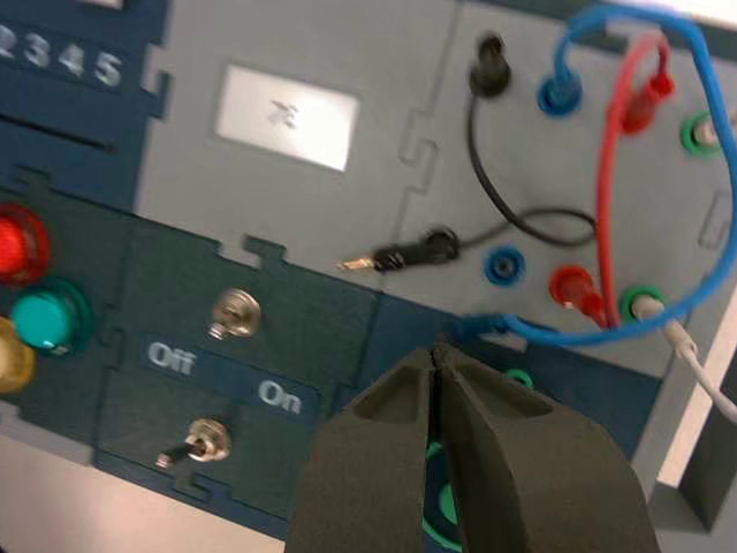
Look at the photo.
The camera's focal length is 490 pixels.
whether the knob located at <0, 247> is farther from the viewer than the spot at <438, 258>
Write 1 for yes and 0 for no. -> 1
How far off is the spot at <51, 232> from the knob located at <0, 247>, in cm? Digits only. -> 1.8
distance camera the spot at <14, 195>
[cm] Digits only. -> 20.1
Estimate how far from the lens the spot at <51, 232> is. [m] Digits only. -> 0.200
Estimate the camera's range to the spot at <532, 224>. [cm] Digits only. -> 15.7
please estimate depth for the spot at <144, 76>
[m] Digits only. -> 0.182
